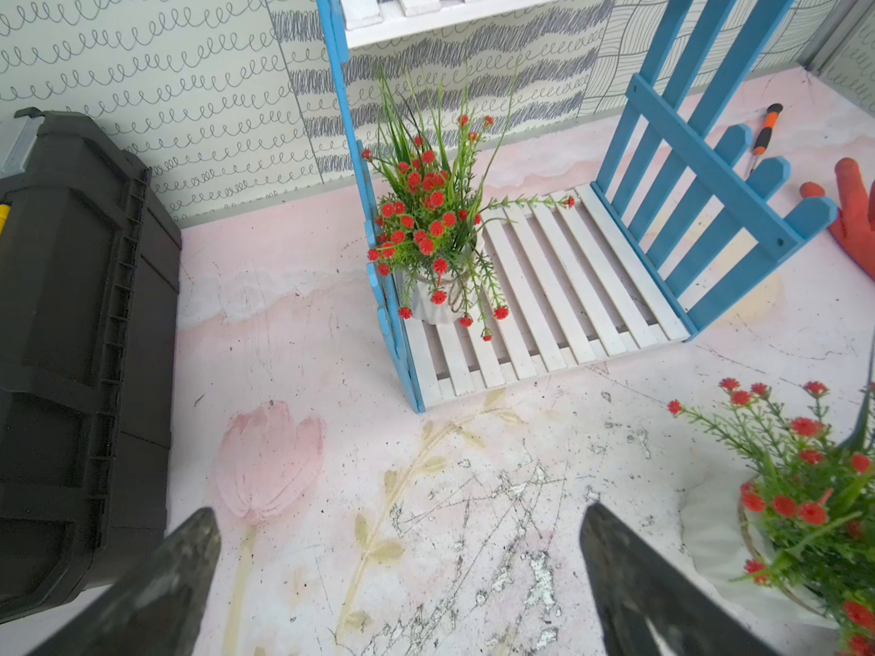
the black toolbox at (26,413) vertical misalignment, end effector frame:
Down: 68 mm.
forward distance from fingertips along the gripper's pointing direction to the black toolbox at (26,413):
122 mm.
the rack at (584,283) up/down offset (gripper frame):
Down: 57 mm.
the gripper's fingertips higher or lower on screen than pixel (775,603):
Higher.
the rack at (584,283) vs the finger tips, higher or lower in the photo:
Higher.
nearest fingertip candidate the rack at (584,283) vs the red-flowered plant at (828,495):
The red-flowered plant.
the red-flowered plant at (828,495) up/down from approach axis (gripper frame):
Down: 63 mm.
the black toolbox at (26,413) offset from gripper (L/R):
Left: 240 mm.
